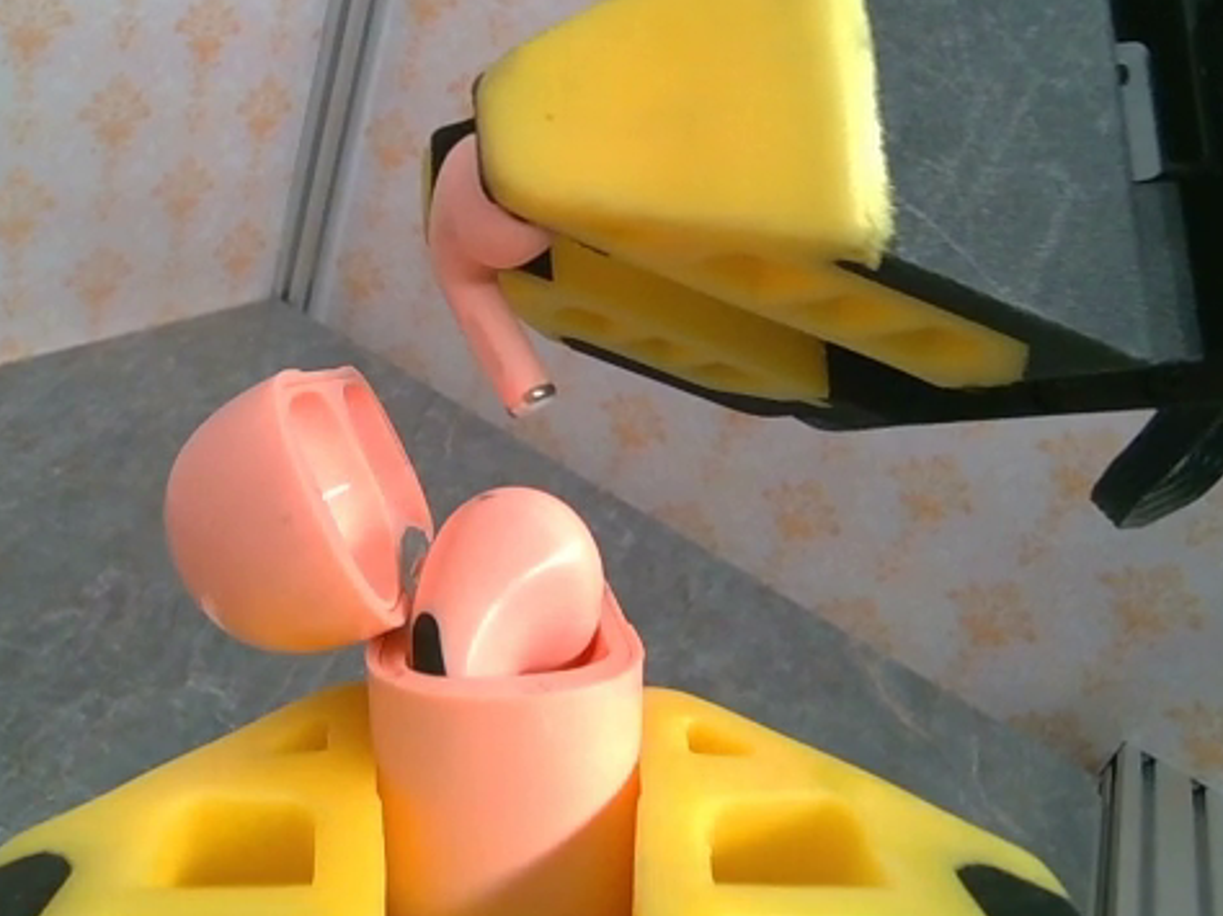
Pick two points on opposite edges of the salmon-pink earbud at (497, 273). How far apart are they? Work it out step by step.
Actual size ≈ 1.3 cm
Edge pixels: (447, 299), (548, 248)
Size in the image = √((548 − 447)² + (299 − 248)²) = 113 px
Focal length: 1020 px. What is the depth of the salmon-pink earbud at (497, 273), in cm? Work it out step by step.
Distance = focal length × actual size ÷ size in the image = 1020 × 1.3 ÷ 113 = 11.7 cm
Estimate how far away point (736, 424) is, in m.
0.74
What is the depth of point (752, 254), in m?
0.10
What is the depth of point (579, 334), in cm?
14.4
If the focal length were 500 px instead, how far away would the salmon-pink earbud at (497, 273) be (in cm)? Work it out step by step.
Distance = focal length × actual size ÷ size in the image = 500 × 1.3 ÷ 113 = 5.8 cm
